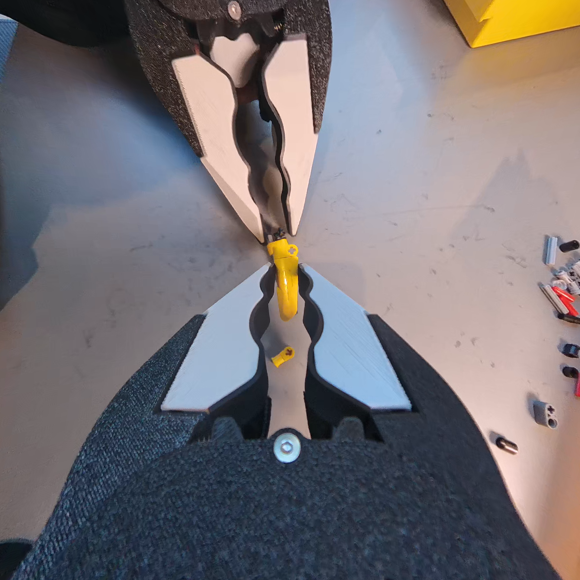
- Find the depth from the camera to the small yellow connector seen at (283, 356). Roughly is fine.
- 0.16m
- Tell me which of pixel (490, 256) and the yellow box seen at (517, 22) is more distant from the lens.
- the yellow box seen at (517, 22)
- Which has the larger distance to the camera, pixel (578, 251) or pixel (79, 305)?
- pixel (578, 251)
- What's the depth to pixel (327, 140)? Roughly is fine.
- 0.21m
